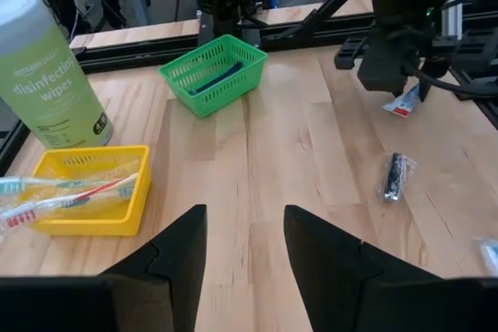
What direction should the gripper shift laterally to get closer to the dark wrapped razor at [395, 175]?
right
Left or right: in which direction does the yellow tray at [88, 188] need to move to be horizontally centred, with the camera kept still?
right
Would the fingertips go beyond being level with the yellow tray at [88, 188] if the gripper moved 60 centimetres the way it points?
Yep.
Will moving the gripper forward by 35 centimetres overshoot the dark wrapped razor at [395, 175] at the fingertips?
Yep.
